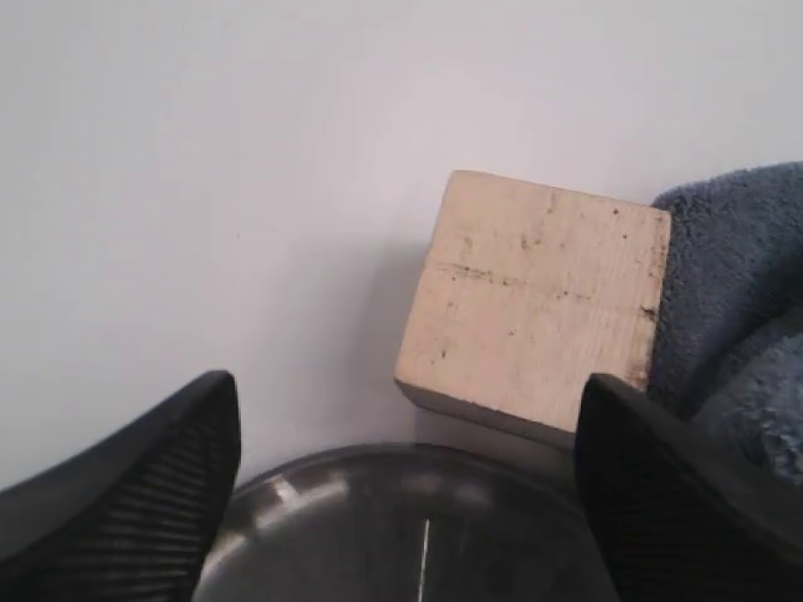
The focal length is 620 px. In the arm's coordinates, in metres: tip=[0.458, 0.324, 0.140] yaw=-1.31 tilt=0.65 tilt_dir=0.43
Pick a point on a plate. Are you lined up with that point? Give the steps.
Plate: pixel (414, 528)
Where the gripper would land if lowered vertically: (438, 453)
Offset right in the picture ≈ -0.011 m
Offset up in the picture ≈ -0.028 m
Picture right, in the arm's axes = (cos(yaw), sin(yaw)) = (cos(-1.31), sin(-1.31)) = (0.258, -0.966)
Picture up, in the arm's axes = (-sin(yaw), cos(yaw)) = (0.966, 0.258)
Move = offset right × picture right + offset up × picture up = -0.011 × (0.258, -0.966) + (-0.028) × (0.966, 0.258) = (-0.030, 0.003) m
Goal = tip + move = (0.458, 0.324) + (-0.030, 0.003) = (0.428, 0.327) m
Distance to move = √((-0.030)² + 0.003²) = 0.030 m
Lined up (within 0.02 m)? 0.030 ≥ 0.02, so no
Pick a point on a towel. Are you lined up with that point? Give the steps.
Towel: pixel (734, 289)
Where the gripper would land if lowered vertically: (438, 453)
Offset right in the picture ≈ 0.102 m
Offset up in the picture ≈ 0.056 m
Picture right, in the arm's axes = (cos(yaw), sin(yaw)) = (cos(-1.31), sin(-1.31)) = (0.258, -0.966)
Picture up, in the arm's axes = (-sin(yaw), cos(yaw)) = (0.966, 0.258)
Move = offset right × picture right + offset up × picture up = 0.102 × (0.258, -0.966) + 0.056 × (0.966, 0.258) = (0.080, -0.084) m
Goal = tip + move = (0.458, 0.324) + (0.080, -0.084) = (0.538, 0.240) m
Distance to move = √(0.080² + (-0.084)²) = 0.116 m
Lined up (within 0.02 m)? 0.116 ≥ 0.02, so no
